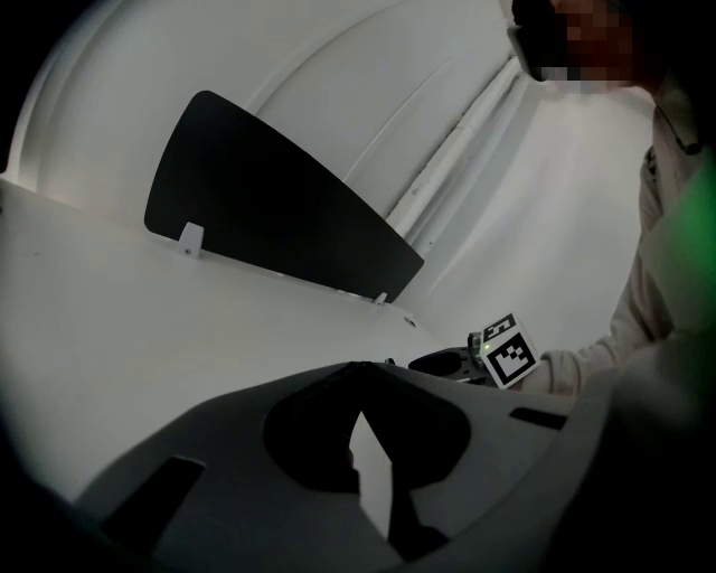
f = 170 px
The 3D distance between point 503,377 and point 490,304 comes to 74.7 centimeters.
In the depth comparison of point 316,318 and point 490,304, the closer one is point 316,318.
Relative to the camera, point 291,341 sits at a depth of 25.5 centimeters.
